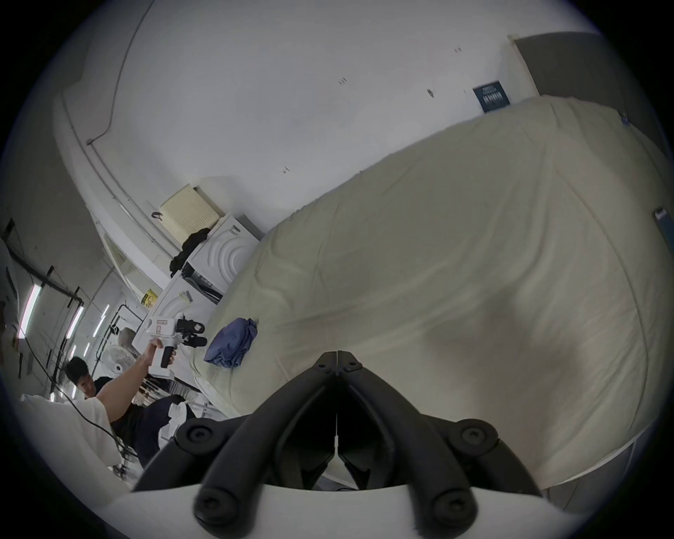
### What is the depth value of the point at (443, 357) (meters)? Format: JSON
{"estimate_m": 0.206}

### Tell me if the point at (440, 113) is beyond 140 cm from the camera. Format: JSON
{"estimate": false}

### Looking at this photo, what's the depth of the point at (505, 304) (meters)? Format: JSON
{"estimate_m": 0.187}

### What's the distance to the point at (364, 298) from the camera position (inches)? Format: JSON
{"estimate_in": 14.4}

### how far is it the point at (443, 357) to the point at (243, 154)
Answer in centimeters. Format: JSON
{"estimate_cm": 126.1}

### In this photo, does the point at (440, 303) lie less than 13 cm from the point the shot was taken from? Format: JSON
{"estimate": false}

